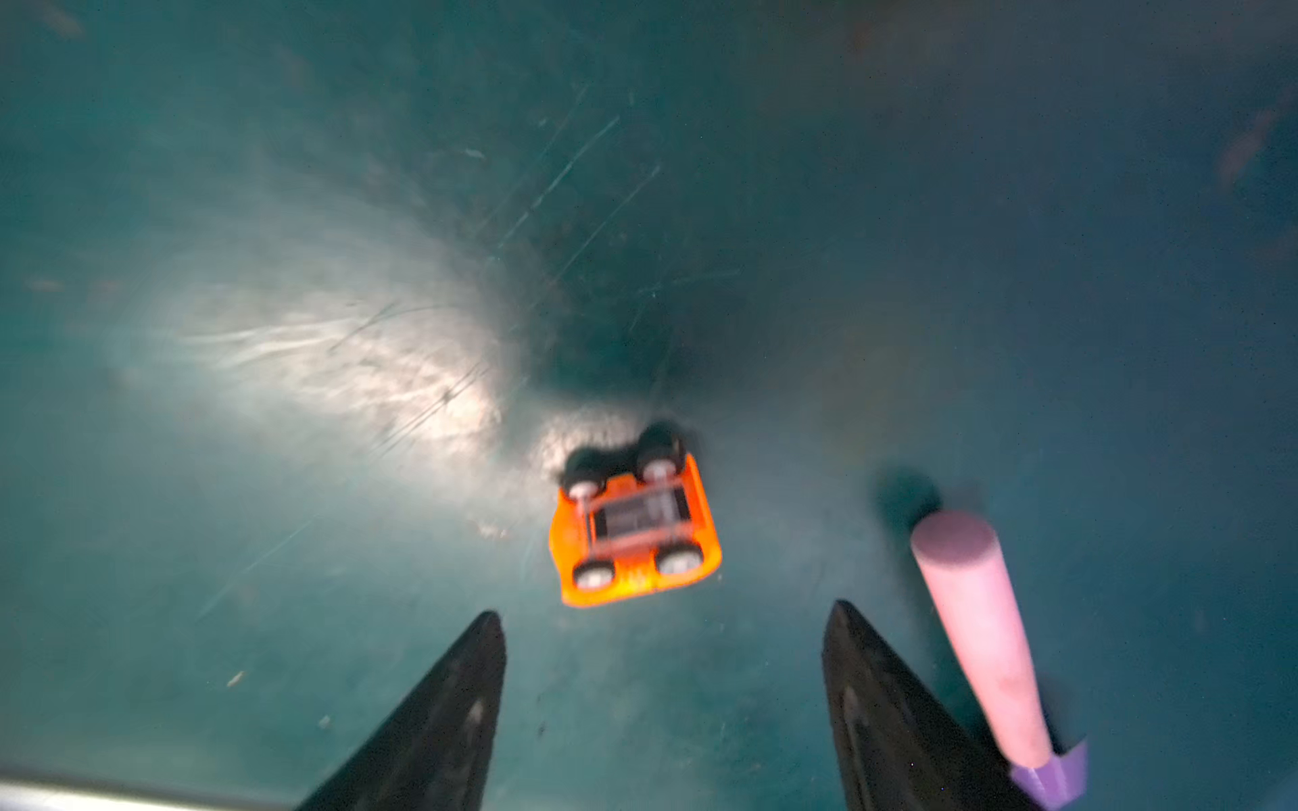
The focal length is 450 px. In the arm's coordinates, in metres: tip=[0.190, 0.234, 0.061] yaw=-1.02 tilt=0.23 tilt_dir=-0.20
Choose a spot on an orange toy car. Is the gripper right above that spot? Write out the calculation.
Orange toy car: pixel (633, 534)
Going straight down, the gripper lands at: (633, 555)
Error right in the image ≈ 0.001 m
Error up in the image ≈ 0.003 m
Image right, in the arm's axes = (cos(yaw), sin(yaw)) = (cos(-1.02), sin(-1.02)) = (0.523, -0.852)
Image up, in the arm's axes = (-sin(yaw), cos(yaw)) = (0.852, 0.523)
Move = error right · image right + error up · image up = 0.001 · (0.523, -0.852) + 0.003 · (0.852, 0.523) = (0.003, 0.001) m
Goal = tip + move = (0.190, 0.234) + (0.003, 0.001) = (0.193, 0.235) m
Distance to move = √(0.003² + 0.001²) = 0.003 m
Lined up (within 0.02 m)? 0.003 < 0.02, so yes
